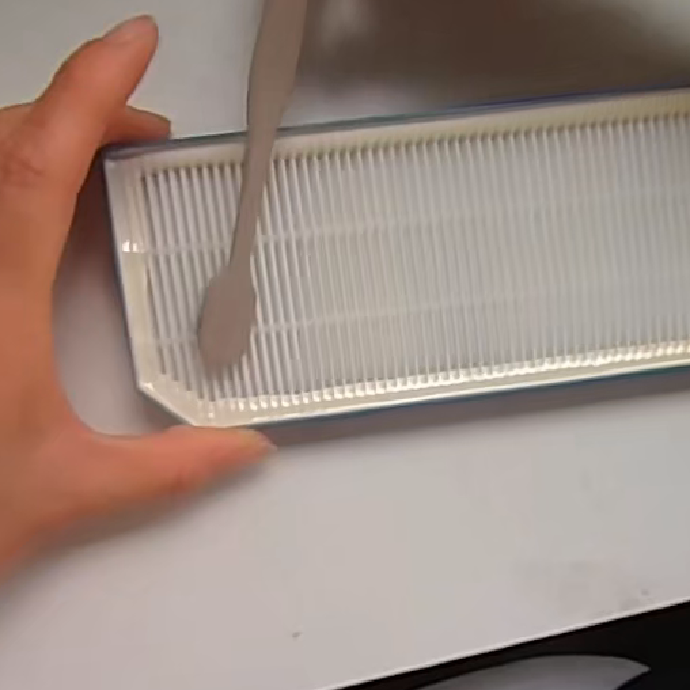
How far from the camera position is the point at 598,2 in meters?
0.239

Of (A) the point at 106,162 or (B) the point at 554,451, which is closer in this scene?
(A) the point at 106,162

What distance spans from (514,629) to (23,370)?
0.570ft

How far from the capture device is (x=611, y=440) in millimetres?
264

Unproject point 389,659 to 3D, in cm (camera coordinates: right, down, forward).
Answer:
(1.4, 10.2, 25.4)

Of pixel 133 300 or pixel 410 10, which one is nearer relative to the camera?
pixel 133 300

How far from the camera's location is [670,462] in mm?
266

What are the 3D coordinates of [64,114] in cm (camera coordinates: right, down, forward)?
(-6.2, -5.1, 17.5)

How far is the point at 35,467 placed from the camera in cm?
19.4

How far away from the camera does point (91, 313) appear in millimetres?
238

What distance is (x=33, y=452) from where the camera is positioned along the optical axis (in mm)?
192

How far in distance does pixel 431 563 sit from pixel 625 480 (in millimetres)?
71

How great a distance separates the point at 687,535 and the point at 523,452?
63mm

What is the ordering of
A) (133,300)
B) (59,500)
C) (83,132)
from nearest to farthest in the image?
(83,132), (59,500), (133,300)

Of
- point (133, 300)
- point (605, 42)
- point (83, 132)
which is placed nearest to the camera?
point (83, 132)

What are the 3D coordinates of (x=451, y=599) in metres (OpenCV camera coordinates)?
(0.035, 0.083, 0.255)

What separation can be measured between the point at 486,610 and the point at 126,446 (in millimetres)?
130

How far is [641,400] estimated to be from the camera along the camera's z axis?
26.3 cm

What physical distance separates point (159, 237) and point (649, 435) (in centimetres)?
17.2

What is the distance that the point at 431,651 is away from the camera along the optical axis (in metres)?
0.254

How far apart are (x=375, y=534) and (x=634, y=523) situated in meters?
0.088

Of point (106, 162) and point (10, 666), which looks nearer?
point (106, 162)

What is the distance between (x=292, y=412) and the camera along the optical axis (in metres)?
0.235
